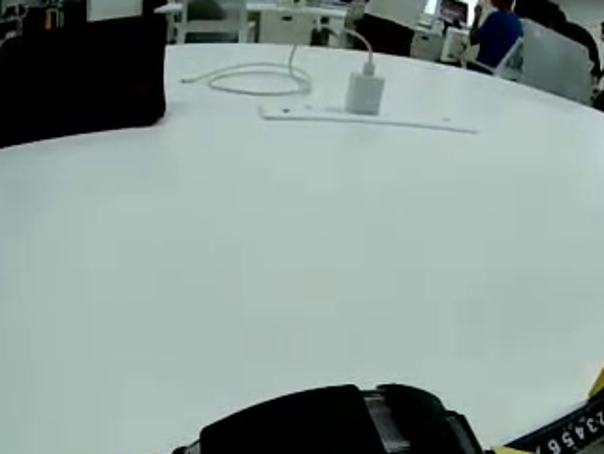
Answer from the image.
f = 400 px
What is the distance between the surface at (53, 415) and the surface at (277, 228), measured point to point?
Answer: 178 millimetres
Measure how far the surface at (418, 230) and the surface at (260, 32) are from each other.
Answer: 3121 millimetres
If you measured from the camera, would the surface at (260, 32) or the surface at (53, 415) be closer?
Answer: The surface at (53, 415)
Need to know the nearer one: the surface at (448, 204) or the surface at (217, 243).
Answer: The surface at (217, 243)
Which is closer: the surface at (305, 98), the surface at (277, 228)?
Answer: The surface at (277, 228)
